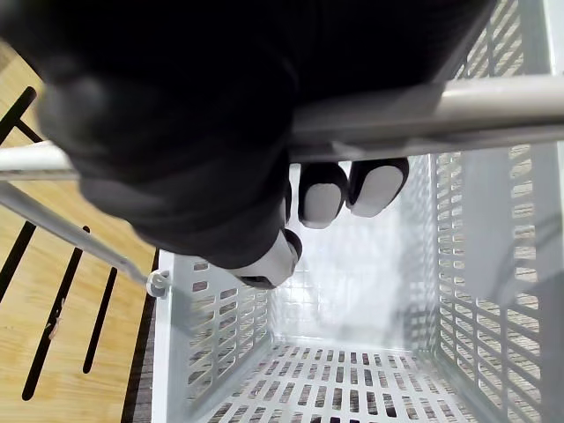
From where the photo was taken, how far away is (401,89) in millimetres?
62

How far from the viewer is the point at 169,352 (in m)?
0.207

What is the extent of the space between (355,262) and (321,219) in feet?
0.869

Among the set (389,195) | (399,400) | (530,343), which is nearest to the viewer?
(389,195)

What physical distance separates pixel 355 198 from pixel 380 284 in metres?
0.275

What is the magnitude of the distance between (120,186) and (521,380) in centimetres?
25.0

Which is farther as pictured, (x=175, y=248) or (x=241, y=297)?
(x=241, y=297)

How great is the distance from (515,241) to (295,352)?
0.258 meters

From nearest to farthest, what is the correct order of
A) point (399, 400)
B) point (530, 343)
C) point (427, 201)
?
point (530, 343) < point (399, 400) < point (427, 201)

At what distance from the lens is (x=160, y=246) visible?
0.072 meters

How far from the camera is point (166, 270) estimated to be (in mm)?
211

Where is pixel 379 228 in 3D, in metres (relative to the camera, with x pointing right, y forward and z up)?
(0.135, 0.343, -0.009)

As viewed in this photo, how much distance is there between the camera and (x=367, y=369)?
0.945ft

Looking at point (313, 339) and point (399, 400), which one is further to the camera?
point (313, 339)

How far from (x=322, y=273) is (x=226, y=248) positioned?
0.987 feet

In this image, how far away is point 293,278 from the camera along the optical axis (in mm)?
362

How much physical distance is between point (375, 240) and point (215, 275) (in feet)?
0.685

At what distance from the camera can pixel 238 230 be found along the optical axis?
0.068 metres

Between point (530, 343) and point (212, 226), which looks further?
point (530, 343)

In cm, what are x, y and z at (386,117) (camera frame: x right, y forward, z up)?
(2.6, 6.3, 2.5)

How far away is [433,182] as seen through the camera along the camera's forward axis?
0.320m

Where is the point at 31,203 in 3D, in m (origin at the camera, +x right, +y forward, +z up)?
(-0.132, 0.143, 0.010)

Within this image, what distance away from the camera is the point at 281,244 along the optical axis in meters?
0.091
